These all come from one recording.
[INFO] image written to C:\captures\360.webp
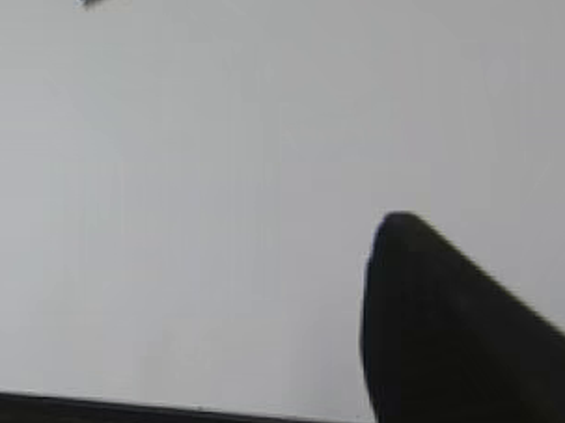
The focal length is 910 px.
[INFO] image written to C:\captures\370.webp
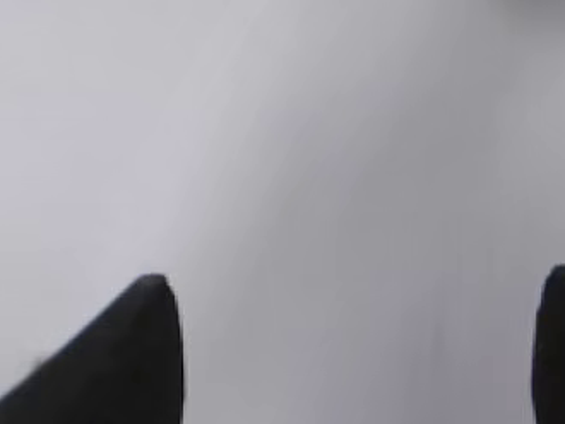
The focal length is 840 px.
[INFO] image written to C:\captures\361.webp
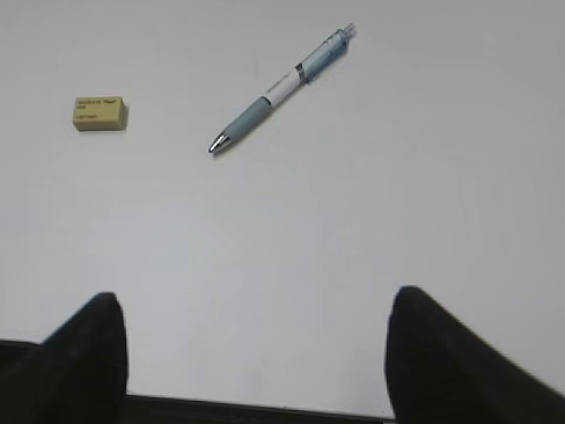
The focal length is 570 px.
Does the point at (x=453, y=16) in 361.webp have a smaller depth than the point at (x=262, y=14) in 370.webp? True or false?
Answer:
false
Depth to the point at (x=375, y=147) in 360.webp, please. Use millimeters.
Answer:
approx. 348 millimeters
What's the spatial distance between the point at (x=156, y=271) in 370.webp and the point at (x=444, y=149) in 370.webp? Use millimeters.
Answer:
approx. 99 millimeters
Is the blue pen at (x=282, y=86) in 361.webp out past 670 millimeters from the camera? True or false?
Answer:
false
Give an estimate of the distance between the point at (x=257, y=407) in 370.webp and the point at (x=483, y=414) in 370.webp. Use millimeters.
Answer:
approx. 77 millimeters
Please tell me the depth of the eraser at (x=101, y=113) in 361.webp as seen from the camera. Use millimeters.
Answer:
approx. 382 millimeters
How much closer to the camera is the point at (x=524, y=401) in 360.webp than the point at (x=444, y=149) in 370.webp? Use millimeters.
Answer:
188 millimeters
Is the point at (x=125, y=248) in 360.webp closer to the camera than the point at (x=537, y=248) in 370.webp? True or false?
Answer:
false
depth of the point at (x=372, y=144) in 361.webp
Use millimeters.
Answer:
approx. 378 millimeters
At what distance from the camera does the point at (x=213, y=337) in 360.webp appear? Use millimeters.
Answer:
approx. 322 millimeters
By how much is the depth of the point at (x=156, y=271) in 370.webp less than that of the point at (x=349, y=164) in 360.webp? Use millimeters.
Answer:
81 millimeters
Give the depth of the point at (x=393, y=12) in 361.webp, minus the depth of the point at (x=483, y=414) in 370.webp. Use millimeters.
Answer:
143 millimeters
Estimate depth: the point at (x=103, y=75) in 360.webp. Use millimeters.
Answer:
approx. 353 millimeters
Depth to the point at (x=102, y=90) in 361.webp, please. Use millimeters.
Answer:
approx. 405 millimeters
